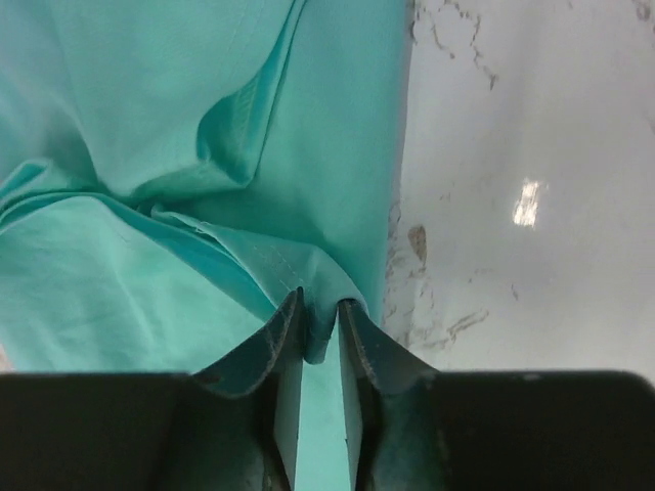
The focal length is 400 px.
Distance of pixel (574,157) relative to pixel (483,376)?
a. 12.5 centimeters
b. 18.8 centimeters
a
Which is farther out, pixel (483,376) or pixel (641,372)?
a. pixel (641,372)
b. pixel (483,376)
a
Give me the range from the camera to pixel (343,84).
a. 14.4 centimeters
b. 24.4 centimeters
a
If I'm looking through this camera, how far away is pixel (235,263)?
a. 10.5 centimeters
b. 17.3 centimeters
b
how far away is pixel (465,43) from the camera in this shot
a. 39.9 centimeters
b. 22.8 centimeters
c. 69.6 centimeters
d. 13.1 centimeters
d
